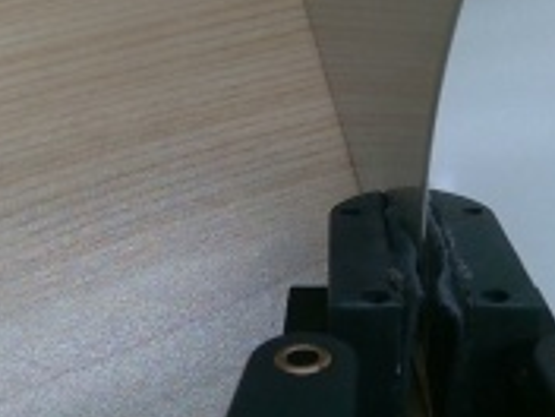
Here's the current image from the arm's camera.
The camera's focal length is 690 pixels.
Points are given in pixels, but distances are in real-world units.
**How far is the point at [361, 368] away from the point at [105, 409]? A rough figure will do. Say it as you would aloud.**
Four centimetres

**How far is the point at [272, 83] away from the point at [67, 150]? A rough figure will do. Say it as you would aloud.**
Four centimetres

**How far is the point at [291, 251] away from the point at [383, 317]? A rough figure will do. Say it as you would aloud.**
Four centimetres

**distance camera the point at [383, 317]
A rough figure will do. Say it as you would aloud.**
Seven centimetres

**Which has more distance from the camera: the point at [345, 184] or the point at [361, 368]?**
The point at [345, 184]

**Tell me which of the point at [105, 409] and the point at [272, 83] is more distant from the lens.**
The point at [272, 83]

